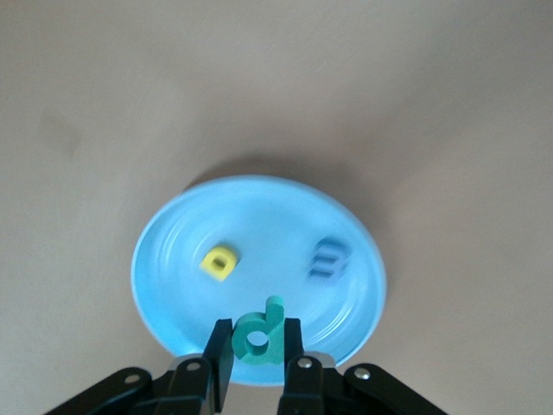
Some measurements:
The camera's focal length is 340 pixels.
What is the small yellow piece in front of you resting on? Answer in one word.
Plate

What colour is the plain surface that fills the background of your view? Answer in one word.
Beige

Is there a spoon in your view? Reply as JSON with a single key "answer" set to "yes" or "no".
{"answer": "no"}

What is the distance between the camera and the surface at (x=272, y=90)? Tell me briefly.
Approximately 22.2 centimetres.

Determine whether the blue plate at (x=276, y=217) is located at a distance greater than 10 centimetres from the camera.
Yes

